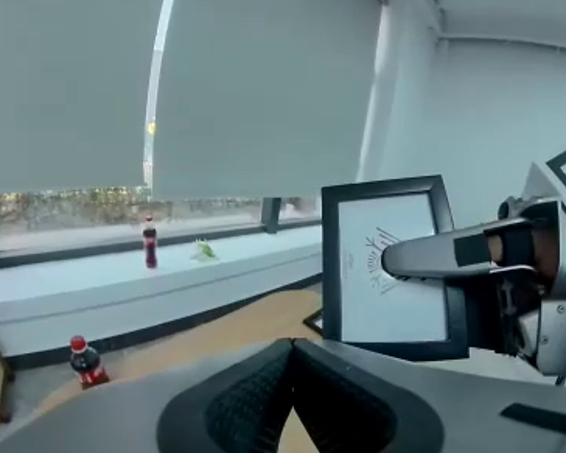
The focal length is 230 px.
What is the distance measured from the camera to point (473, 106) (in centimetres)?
218.2

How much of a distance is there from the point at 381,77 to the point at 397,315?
8.221ft

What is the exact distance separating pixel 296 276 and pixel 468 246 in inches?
64.79

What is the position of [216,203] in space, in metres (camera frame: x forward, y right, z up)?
(1.583, -0.455, 0.161)

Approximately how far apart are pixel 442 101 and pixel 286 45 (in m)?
2.342

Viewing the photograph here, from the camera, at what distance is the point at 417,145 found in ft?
8.624

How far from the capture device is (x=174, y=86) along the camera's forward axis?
1.005 metres

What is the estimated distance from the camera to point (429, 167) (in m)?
2.704

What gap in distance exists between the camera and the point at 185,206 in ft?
4.734

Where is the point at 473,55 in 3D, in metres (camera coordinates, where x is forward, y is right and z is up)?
(2.014, 2.341, 2.118)

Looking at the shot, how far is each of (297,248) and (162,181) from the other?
97.1 cm

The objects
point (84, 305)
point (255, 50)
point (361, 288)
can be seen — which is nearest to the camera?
point (361, 288)

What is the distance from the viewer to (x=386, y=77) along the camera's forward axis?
1927mm

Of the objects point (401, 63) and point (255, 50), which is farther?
point (401, 63)

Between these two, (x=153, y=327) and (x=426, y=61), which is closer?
(x=153, y=327)

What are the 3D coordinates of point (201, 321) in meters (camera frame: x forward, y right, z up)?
(1.301, -0.484, -0.563)

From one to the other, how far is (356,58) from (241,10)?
1130 millimetres

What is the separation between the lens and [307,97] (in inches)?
60.88

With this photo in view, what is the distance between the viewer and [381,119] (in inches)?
80.68

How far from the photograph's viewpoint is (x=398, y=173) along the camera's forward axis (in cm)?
249.8

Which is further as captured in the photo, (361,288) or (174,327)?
(174,327)

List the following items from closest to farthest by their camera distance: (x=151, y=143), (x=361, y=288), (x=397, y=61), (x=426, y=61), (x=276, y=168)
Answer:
(x=361, y=288) < (x=151, y=143) < (x=276, y=168) < (x=397, y=61) < (x=426, y=61)

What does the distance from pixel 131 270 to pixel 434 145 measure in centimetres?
336.2
